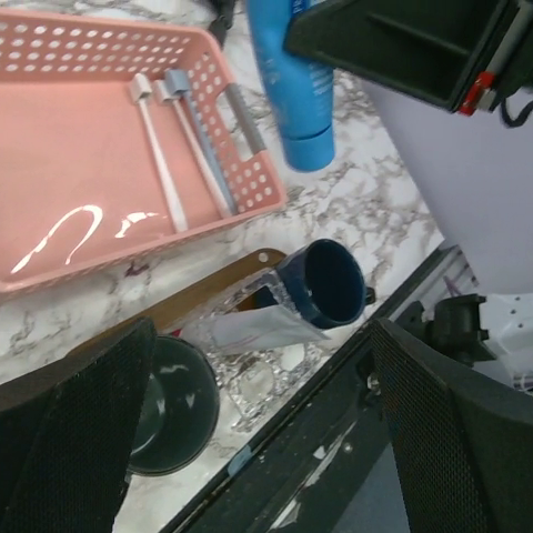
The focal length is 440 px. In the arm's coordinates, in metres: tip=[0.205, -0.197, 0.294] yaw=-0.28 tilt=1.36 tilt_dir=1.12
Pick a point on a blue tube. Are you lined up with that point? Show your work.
Blue tube: at (297, 83)
Spot straight below the gripper: (58, 408)
Error right in the picture ≈ 0.011 m
Error up in the picture ≈ 0.114 m
Picture right, in the arm's axes = (cos(yaw), sin(yaw)) = (cos(-0.28), sin(-0.28)) = (0.961, -0.276)
Picture up, in the arm's axes = (-sin(yaw), cos(yaw)) = (0.276, 0.961)
Move = error right × picture right + error up × picture up = 0.011 × (0.961, -0.276) + 0.114 × (0.276, 0.961) = (0.042, 0.107) m
New position = tip + move = (0.205, -0.197) + (0.042, 0.107) = (0.247, -0.090) m
Distance to move = √(0.042² + 0.107²) = 0.115 m
Lined up (within 0.02 m)? 0.115 ≥ 0.02, so no
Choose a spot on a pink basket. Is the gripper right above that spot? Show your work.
Pink basket: at (42, 183)
Spot straight below the gripper: (58, 408)
Error right in the picture ≈ -0.052 m
Error up in the picture ≈ 0.189 m
Picture right, in the arm's axes = (cos(yaw), sin(yaw)) = (cos(-0.28), sin(-0.28)) = (0.961, -0.276)
Picture up, in the arm's axes = (-sin(yaw), cos(yaw)) = (0.276, 0.961)
Move = error right × picture right + error up × picture up = -0.052 × (0.961, -0.276) + 0.189 × (0.276, 0.961) = (0.002, 0.196) m
New position = tip + move = (0.205, -0.197) + (0.002, 0.196) = (0.207, -0.001) m
Distance to move = √(0.002² + 0.196²) = 0.196 m
Lined up (within 0.02 m)? 0.196 ≥ 0.02, so no
